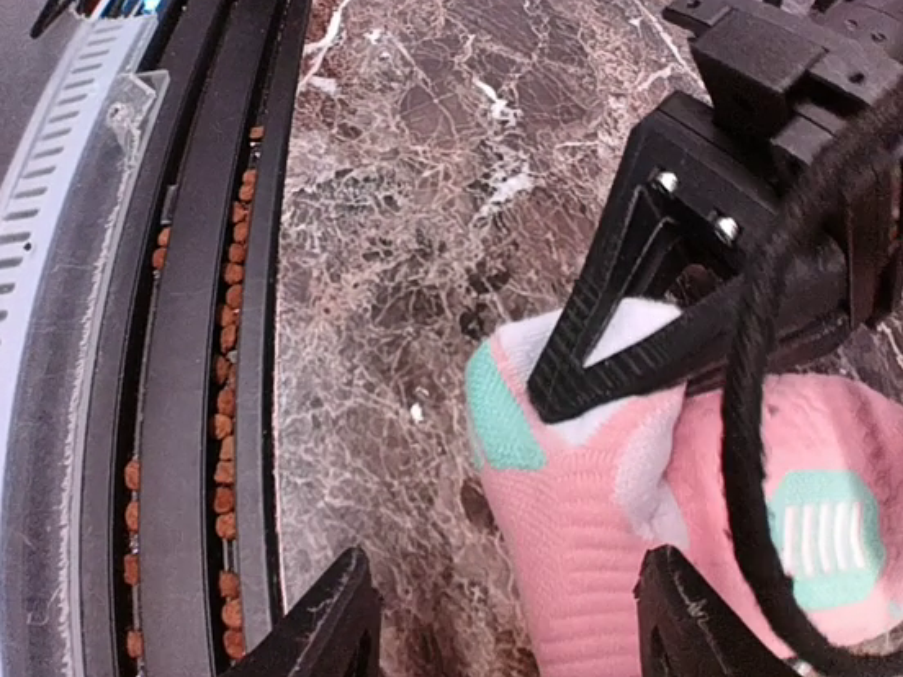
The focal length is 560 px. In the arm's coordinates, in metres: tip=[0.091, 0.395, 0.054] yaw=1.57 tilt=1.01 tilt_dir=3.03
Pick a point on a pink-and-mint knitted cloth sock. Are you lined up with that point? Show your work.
Pink-and-mint knitted cloth sock: at (601, 488)
Going straight down, the gripper lands at: (478, 586)
Error right in the picture ≈ 0.021 m
Error up in the picture ≈ 0.019 m
Picture right, in the arm's axes = (cos(yaw), sin(yaw)) = (cos(1.57), sin(1.57)) = (0.001, 1.000)
Picture up, in the arm's axes = (-sin(yaw), cos(yaw)) = (-1.000, 0.001)
Move = error right × picture right + error up × picture up = 0.021 × (0.001, 1.000) + 0.019 × (-1.000, 0.001) = (-0.019, 0.021) m
New position = tip + move = (0.091, 0.395) + (-0.019, 0.021) = (0.072, 0.416) m
Distance to move = √((-0.019)² + 0.021²) = 0.028 m
Lined up (within 0.02 m)? 0.028 ≥ 0.02, so no
